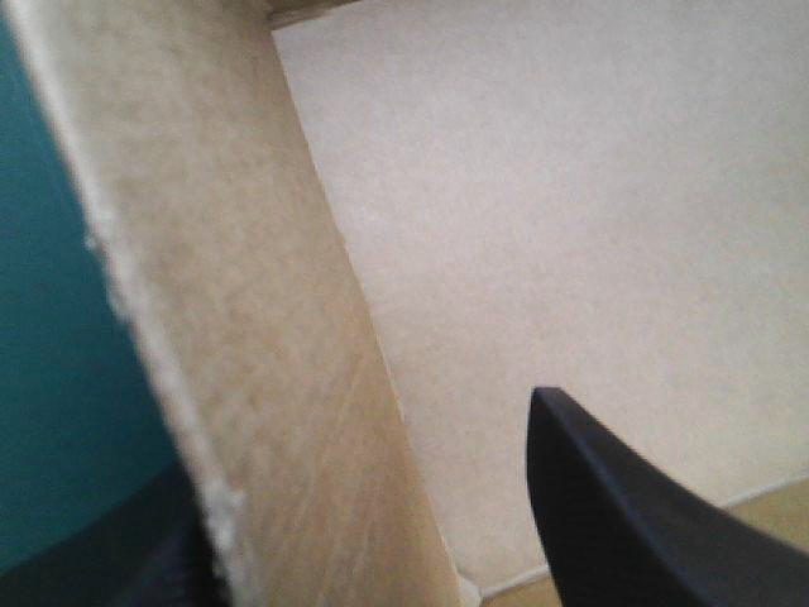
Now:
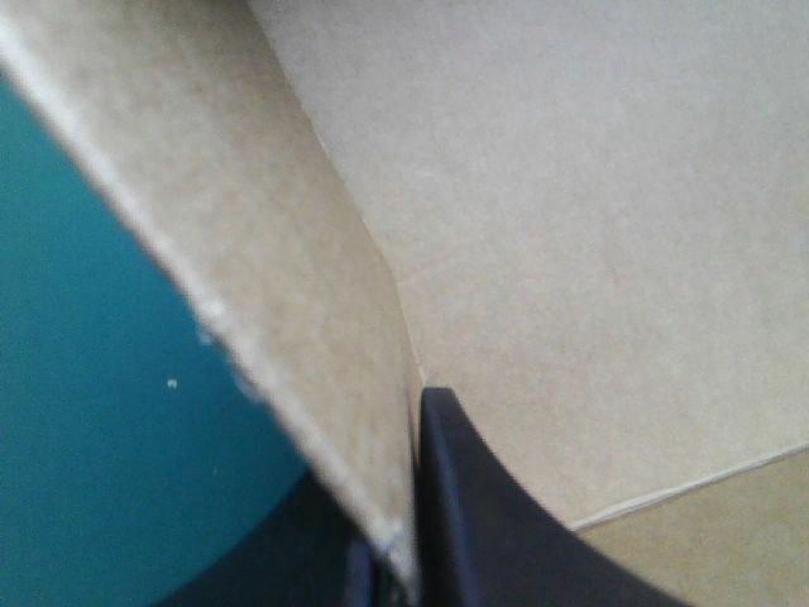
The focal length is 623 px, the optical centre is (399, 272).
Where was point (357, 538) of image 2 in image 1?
on the gripper
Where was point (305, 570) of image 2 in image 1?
on the gripper
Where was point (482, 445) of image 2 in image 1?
on the gripper
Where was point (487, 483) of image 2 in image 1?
on the gripper
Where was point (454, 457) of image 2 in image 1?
on the gripper
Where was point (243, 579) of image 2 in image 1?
on the gripper
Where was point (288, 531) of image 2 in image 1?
on the gripper
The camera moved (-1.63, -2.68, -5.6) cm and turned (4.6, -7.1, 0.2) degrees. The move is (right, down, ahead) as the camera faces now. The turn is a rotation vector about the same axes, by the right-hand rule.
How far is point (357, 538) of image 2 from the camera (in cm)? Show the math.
Match in image 1: it moves with the camera, so can't triangulate
Estimated depth ≈ 7.1 cm
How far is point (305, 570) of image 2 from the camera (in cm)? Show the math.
Match in image 1: it moves with the camera, so can't triangulate
Estimated depth ≈ 6.4 cm
